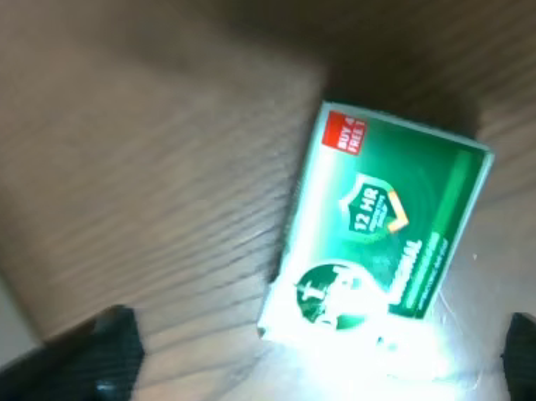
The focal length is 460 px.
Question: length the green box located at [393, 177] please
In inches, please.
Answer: 2.9 inches

